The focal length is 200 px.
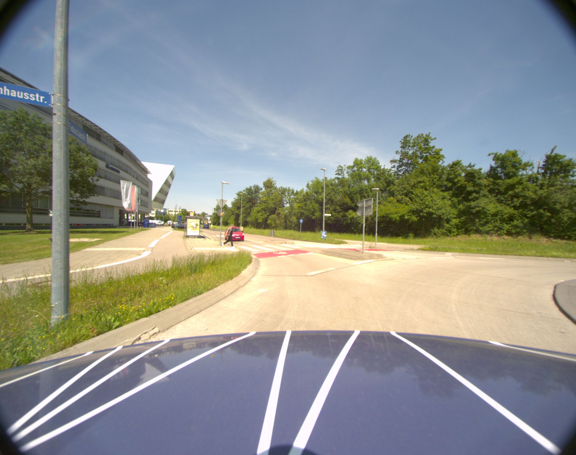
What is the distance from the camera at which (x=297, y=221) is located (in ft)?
141

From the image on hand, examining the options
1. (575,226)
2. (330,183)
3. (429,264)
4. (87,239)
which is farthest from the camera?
(330,183)

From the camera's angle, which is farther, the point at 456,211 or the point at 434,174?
the point at 434,174

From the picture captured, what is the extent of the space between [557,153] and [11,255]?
1575 inches

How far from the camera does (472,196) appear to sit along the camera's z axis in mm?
22813

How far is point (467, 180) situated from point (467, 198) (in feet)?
8.58

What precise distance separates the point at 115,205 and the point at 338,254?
49.9 meters

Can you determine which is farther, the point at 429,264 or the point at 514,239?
the point at 514,239

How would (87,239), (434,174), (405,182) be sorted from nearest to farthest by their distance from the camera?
(87,239) < (434,174) < (405,182)

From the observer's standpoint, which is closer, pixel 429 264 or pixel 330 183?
pixel 429 264

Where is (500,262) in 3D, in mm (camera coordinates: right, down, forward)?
(11221, 1747, 10719)

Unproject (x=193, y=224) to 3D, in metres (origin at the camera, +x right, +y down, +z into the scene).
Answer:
(-10.22, -0.57, 21.60)

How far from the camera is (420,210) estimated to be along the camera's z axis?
23.8 m

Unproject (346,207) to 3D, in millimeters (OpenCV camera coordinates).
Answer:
(9282, -3527, 32654)

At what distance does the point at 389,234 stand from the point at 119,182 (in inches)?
2109

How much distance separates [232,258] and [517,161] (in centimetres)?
3137

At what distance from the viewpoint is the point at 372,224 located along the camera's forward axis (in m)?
29.4

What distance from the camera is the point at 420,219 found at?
2504 cm

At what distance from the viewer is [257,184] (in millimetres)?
77132

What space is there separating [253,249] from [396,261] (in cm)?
926

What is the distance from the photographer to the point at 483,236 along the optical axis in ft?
71.6

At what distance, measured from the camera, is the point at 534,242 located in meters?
19.8

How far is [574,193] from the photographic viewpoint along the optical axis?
64.9ft
